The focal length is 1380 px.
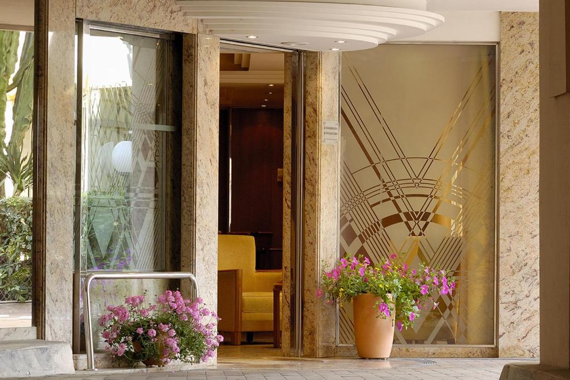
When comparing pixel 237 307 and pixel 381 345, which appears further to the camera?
pixel 237 307

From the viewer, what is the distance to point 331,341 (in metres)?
13.6

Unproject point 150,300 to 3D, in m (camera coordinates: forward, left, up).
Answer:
(12.10, 1.17, -0.97)

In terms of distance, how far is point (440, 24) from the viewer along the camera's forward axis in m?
12.8

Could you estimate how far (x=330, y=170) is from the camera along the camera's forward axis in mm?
13770

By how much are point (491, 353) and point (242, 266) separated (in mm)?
4243

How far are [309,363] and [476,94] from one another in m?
3.34

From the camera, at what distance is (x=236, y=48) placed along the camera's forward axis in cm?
1323

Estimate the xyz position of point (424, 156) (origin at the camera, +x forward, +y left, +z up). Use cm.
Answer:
(1398, -141, 34)

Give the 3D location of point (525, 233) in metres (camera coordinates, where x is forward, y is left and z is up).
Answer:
(13.76, -2.39, -0.44)

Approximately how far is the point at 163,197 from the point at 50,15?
210 cm

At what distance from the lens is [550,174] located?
5587 millimetres

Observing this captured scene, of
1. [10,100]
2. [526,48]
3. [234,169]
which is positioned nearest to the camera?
[10,100]

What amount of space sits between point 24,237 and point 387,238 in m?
4.10

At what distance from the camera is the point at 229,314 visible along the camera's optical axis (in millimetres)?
15937

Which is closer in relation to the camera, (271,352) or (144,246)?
(144,246)

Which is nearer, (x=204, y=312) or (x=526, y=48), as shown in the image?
(x=204, y=312)

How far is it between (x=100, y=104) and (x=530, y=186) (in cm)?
454

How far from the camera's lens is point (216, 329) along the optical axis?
12257 millimetres

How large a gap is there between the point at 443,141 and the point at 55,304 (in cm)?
482

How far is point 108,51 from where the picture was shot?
38.7 ft

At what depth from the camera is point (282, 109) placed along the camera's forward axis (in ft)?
79.3

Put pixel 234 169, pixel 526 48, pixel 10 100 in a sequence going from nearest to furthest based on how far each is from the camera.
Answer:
1. pixel 10 100
2. pixel 526 48
3. pixel 234 169
